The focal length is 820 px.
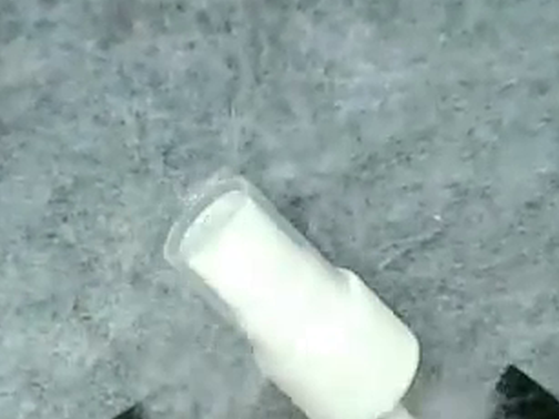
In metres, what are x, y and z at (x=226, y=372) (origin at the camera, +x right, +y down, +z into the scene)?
(-0.010, 0.031, 0.154)

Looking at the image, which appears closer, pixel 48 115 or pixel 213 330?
pixel 48 115

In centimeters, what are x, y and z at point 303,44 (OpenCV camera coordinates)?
(0.3, -2.3, 11.9)

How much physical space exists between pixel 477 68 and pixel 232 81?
0.116ft

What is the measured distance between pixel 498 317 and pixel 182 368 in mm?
59

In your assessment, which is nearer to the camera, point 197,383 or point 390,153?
point 390,153

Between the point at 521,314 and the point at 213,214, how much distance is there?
0.059 metres

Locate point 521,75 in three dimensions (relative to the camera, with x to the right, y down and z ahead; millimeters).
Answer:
(35, -19, 123)

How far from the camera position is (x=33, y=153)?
12.7 centimetres

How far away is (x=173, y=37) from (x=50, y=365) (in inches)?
2.72

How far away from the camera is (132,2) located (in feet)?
0.376

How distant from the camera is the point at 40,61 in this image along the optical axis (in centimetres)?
11.9

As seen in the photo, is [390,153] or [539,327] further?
[539,327]

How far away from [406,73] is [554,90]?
2.2 cm

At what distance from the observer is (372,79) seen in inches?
4.82

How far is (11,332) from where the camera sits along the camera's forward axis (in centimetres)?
14.7

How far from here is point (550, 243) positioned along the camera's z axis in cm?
14.0

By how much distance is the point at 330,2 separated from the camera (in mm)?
116

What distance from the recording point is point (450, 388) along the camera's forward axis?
0.158 meters

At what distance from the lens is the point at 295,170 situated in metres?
0.130

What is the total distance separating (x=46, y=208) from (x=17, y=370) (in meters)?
0.038
